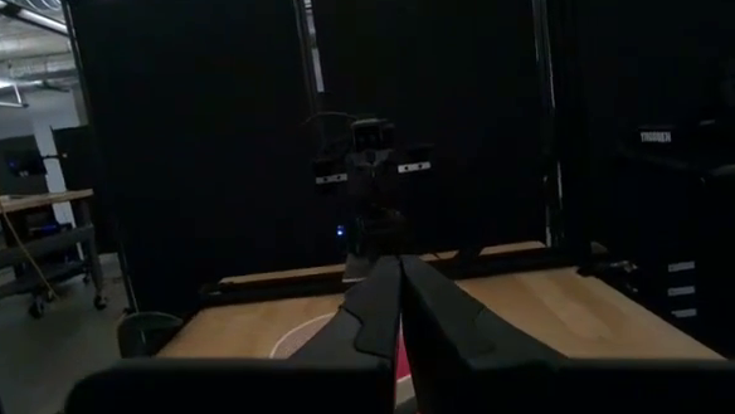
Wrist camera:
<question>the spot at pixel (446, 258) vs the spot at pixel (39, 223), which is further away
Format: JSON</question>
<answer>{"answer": "spot at pixel (39, 223)"}</answer>
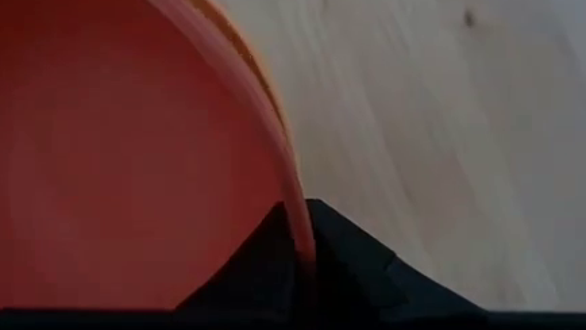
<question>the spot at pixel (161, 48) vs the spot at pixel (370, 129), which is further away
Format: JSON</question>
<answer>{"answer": "spot at pixel (370, 129)"}</answer>
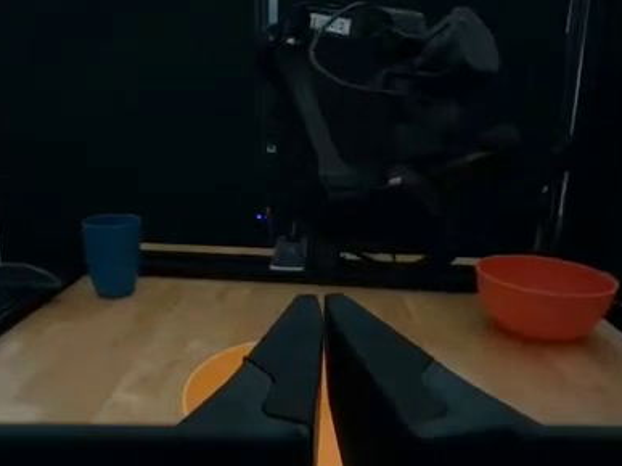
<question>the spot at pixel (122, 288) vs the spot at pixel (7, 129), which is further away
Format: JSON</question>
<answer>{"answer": "spot at pixel (7, 129)"}</answer>
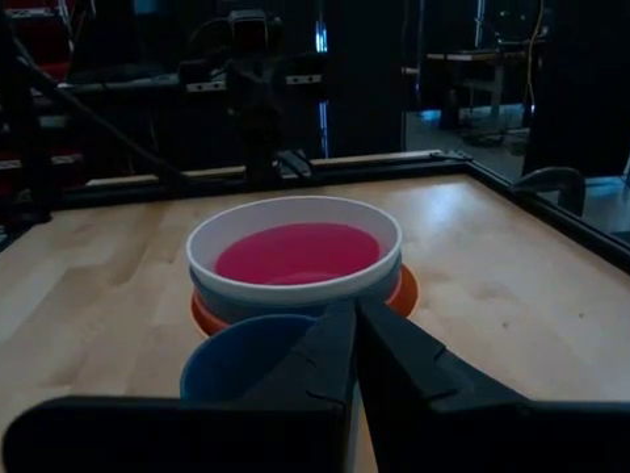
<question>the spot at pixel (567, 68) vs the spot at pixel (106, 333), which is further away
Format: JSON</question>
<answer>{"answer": "spot at pixel (567, 68)"}</answer>
